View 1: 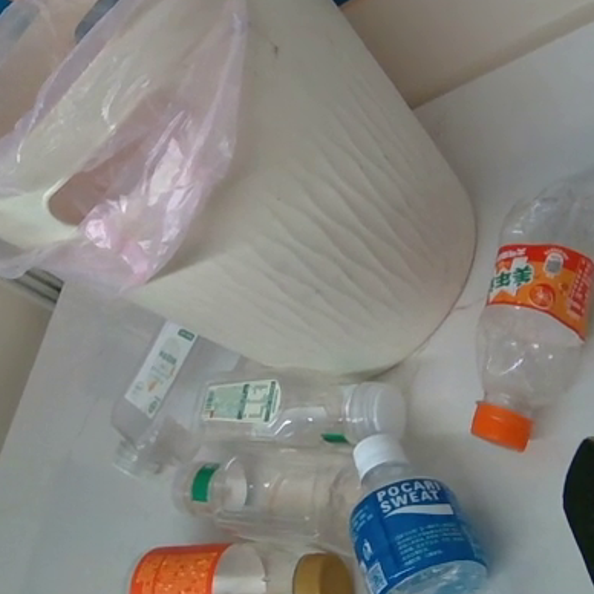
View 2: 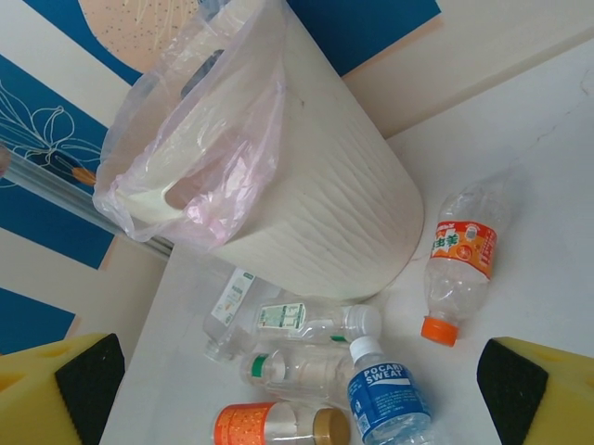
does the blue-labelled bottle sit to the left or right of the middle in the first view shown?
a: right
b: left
a
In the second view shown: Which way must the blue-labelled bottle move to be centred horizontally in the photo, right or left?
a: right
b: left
b
